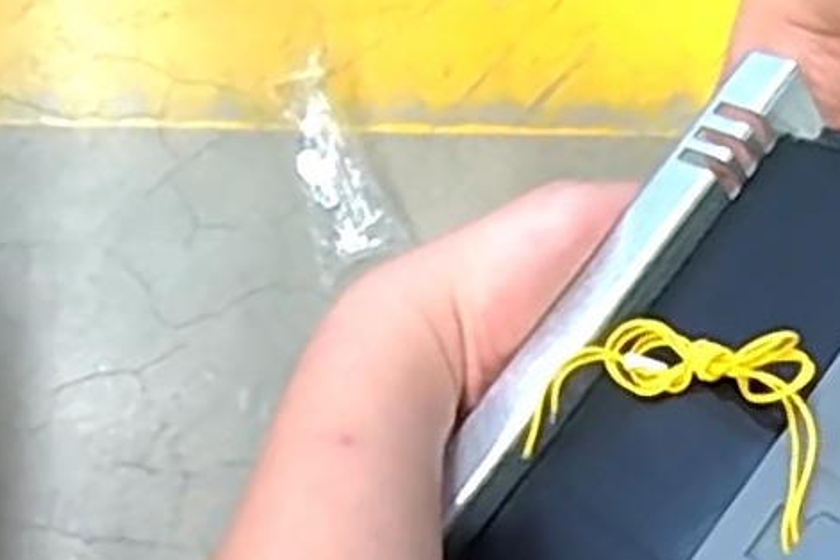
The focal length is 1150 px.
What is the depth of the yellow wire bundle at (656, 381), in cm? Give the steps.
Edge pixels: (557, 370), (816, 468)
True span ~ 8.2 cm
Span in pixels = sqrt((816 - 557)**2 + (468 - 370)**2) = 277 px
Depth = focal length * true span / span in pixels = 1150 * 8.2 / 277 = 34.0 cm
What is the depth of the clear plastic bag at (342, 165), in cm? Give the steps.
Edge pixels: (281, 82), (373, 266)
True span ~ 10.5 cm
Span in pixels = sqrt((373 - 281)**2 + (266 - 82)**2) = 206 px
Depth = focal length * true span / span in pixels = 1150 * 10.5 / 206 = 58.6 cm
